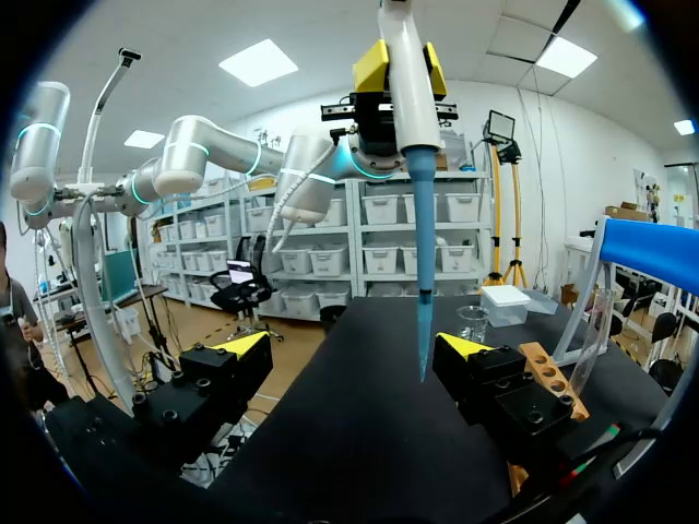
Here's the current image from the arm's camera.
**What's the camera depth reading for pixel <197, 252>?
A. 2.47m
B. 5.20m
C. 22.92m
D. 10.91m**
A.

**Camera-to-pixel <192, 210> range?
A. 3.46m
B. 2.42m**
B.

**how far away is pixel <241, 225> from the camera in this shot
A. 4.26m
B. 15.95m
C. 8.25m
D. 2.20m**
D.

**Between pixel <197, 252> and pixel <522, 306>, how far is it?
A. 3.17m
B. 1.55m**
A.

**How far off is pixel <426, 278> from whoever took this picture?
A. 0.12m
B. 0.25m**
A.

**farther from camera: pixel <522, 306> or pixel <240, 225>?
A. pixel <522, 306>
B. pixel <240, 225>**
B.

**Kindly provide the distance between pixel <240, 225> and pixel <241, 225>.
A. 0.16m
B. 0.25m**
B.

